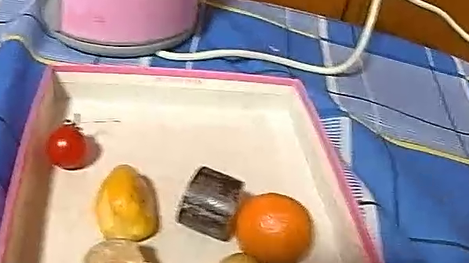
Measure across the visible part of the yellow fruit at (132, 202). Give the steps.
Real size ~ 3.2 cm
Opposite edges: (95, 202), (154, 202)
Size in the image = 154 - 95 = 59 px
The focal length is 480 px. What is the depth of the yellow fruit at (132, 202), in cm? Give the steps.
Depth = focal length * real size / size in the image = 480 * 3.2 / 59 = 26.0 cm
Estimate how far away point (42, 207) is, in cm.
26.8
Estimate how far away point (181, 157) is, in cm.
31.7
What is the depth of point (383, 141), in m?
0.36
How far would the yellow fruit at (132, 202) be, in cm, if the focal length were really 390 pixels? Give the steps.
Depth = focal length * real size / size in the image = 390 * 3.2 / 59 = 21.2 cm
